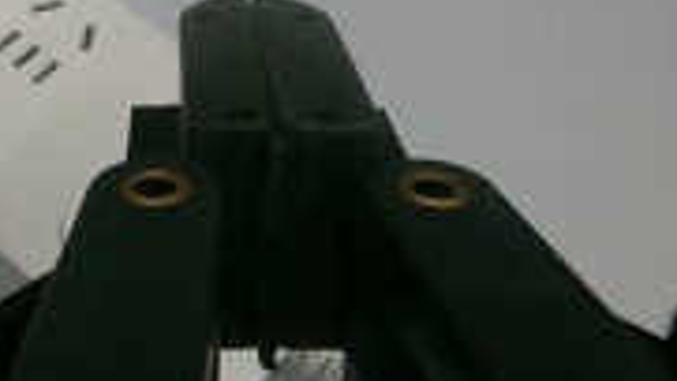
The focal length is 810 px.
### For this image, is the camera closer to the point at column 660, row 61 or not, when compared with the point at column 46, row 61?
no

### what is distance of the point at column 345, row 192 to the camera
8.0 centimetres

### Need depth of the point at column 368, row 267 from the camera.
7.7 centimetres

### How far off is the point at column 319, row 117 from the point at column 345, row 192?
0.8 centimetres

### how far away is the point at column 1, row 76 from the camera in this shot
17.8 centimetres

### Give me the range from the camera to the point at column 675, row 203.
25.9 centimetres

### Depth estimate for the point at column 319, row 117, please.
8.0 centimetres

